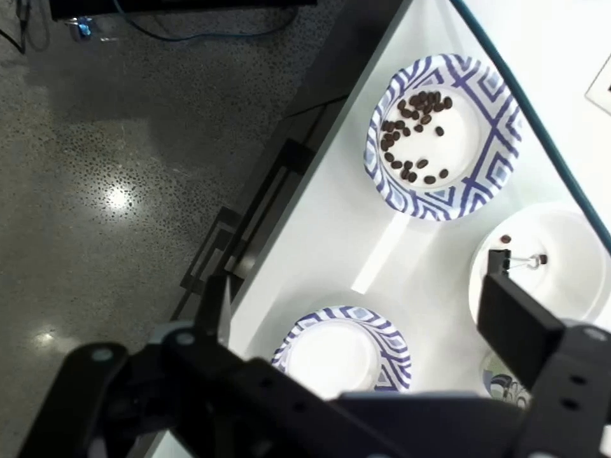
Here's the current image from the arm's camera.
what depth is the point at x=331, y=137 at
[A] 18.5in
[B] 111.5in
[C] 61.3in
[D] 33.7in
A
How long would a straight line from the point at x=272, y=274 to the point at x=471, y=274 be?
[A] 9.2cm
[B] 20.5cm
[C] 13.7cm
B
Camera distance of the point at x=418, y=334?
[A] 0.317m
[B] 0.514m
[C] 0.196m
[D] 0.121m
B
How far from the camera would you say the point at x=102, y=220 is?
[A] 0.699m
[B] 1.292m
B
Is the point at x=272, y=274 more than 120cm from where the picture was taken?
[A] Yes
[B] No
B
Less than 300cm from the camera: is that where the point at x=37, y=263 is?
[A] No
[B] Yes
B
